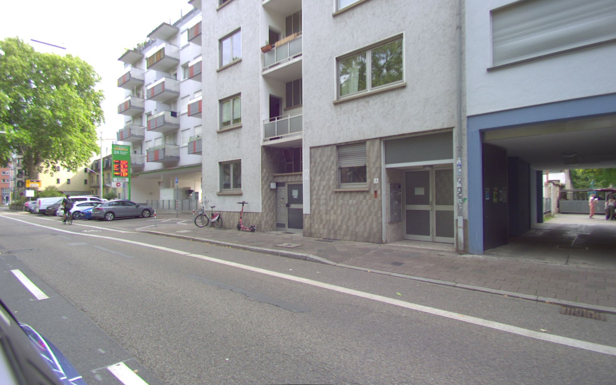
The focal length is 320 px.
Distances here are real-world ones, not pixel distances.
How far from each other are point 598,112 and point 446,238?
452 centimetres

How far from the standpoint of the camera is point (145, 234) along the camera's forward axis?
46.6ft

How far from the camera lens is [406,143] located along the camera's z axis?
9.17 m

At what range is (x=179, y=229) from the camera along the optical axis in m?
15.7

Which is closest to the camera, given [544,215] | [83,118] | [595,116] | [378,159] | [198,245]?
[595,116]

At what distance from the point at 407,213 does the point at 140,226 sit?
592 inches

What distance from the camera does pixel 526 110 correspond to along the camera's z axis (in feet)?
23.3

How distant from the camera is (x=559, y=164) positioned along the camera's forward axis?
14699 mm

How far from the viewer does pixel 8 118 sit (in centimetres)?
5123

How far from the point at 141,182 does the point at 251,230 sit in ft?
101

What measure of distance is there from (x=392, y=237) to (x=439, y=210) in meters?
1.60

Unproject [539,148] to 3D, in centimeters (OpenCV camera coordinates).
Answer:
(735, -130, 995)

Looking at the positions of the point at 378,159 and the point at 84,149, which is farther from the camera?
the point at 84,149

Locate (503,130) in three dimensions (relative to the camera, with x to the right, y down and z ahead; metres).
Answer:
(4.81, -1.42, 7.68)

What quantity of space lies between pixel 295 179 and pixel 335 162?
2.53 meters

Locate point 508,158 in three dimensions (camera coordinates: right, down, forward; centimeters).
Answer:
(603, -92, 941)

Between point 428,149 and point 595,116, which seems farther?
point 428,149

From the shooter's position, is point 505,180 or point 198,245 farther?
point 198,245

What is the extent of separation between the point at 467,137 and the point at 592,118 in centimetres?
231

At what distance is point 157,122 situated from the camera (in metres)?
27.8

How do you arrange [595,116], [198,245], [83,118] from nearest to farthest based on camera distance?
[595,116]
[198,245]
[83,118]

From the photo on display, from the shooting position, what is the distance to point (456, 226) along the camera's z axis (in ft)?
30.6

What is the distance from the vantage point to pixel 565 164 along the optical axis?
573 inches
